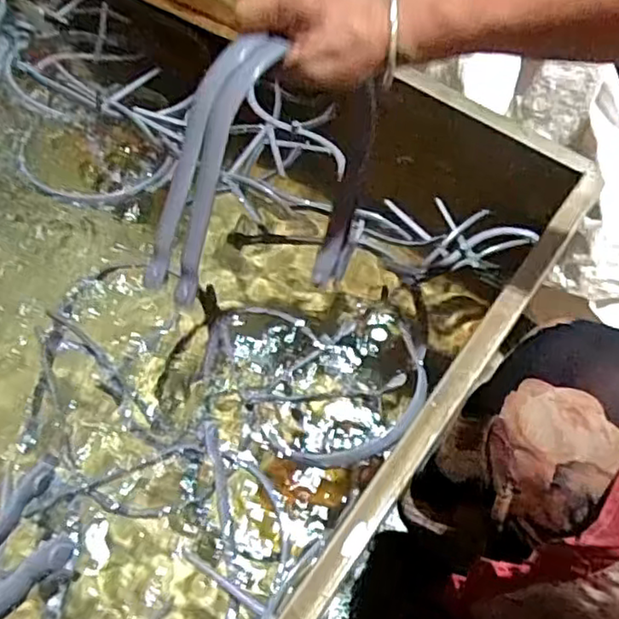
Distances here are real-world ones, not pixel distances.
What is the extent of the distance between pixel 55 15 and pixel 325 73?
54.3 cm

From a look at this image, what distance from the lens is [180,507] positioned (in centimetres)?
52.6

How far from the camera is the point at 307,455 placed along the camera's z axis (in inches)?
21.58

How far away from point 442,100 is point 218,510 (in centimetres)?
43.7

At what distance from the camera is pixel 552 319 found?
687 mm

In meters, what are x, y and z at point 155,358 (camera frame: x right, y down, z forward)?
(-0.139, 0.044, 0.586)

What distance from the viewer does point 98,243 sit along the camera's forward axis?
2.104 ft

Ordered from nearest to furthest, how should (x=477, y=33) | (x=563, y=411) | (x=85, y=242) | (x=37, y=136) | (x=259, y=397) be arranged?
(x=563, y=411)
(x=477, y=33)
(x=259, y=397)
(x=85, y=242)
(x=37, y=136)

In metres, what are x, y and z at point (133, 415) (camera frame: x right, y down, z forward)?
(-0.154, 0.093, 0.570)

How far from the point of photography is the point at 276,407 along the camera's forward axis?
570mm

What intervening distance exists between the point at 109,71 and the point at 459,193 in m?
0.448

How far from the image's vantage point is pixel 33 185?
673mm

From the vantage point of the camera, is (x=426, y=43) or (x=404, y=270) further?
(x=404, y=270)

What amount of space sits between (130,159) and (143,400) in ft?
0.914

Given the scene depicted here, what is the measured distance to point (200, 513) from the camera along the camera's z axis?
1.722 ft

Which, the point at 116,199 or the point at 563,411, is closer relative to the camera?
the point at 563,411

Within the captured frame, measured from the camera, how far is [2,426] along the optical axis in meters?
0.567

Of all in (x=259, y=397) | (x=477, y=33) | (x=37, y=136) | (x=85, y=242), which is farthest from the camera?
(x=37, y=136)

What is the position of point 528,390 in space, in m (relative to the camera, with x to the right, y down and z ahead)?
(0.103, 0.038, 0.306)

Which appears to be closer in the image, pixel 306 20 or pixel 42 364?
pixel 306 20

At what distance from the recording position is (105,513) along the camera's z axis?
0.536 m

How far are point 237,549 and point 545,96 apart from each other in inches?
19.16

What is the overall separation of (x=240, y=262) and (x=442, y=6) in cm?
39.3
